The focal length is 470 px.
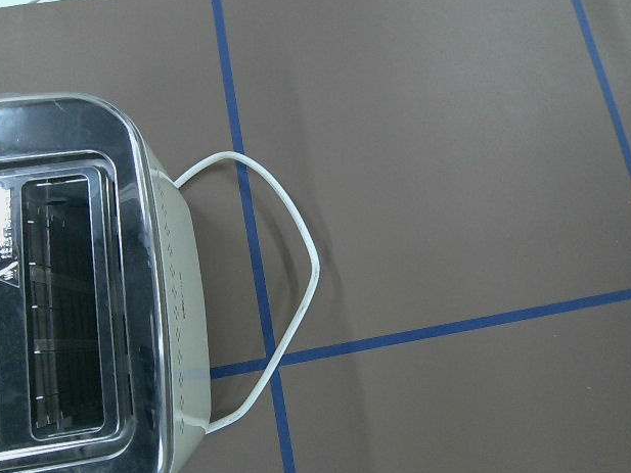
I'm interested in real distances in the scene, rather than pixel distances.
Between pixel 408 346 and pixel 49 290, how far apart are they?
11.92 inches

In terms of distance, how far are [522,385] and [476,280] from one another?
0.348 ft

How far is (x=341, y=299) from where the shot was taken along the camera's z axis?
45.0 cm

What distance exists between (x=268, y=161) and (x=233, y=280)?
123 mm

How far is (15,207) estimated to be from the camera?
0.268m

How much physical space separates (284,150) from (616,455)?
426 mm

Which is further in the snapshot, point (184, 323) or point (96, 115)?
point (184, 323)

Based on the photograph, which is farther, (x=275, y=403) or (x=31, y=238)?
(x=275, y=403)

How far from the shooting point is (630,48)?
1.735 ft

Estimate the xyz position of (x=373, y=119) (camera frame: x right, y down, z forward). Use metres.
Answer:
(0.060, -0.121, 0.491)

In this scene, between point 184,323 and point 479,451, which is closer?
point 184,323

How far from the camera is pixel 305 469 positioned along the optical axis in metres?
0.417

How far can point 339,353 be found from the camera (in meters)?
0.440

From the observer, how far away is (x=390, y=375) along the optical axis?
43.9 centimetres

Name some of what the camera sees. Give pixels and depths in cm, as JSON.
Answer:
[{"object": "toaster", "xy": [79, 299], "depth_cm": 34.2}]

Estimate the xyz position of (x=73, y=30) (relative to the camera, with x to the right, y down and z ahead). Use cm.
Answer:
(-25.0, -21.3, 49.0)

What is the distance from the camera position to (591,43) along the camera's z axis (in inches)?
20.74

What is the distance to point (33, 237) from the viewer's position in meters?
0.278
